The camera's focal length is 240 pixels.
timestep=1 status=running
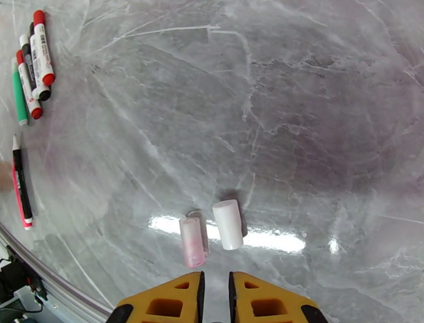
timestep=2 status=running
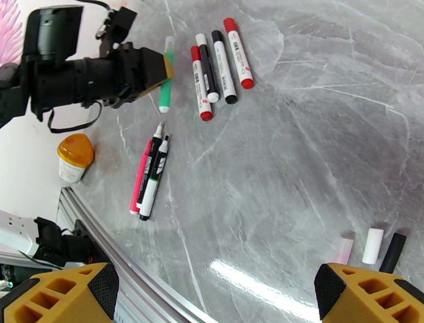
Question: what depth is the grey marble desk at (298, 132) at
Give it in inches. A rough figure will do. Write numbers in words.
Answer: nine inches

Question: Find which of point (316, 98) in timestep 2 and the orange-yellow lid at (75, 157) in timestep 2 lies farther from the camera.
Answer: the orange-yellow lid at (75, 157) in timestep 2

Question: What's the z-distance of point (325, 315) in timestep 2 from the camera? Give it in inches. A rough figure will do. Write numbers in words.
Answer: three inches

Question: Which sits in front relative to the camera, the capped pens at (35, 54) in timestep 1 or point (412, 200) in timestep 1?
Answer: point (412, 200) in timestep 1

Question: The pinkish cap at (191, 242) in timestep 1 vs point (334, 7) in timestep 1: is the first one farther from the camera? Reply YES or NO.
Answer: YES

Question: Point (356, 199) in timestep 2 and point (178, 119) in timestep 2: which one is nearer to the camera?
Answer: point (356, 199) in timestep 2

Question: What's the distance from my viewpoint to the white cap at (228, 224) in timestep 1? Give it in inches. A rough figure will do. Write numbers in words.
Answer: six inches

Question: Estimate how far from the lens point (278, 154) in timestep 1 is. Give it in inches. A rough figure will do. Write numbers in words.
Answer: six inches

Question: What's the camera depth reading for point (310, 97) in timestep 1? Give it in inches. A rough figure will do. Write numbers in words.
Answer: five inches

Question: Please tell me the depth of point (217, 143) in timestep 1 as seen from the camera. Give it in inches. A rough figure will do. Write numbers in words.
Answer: six inches

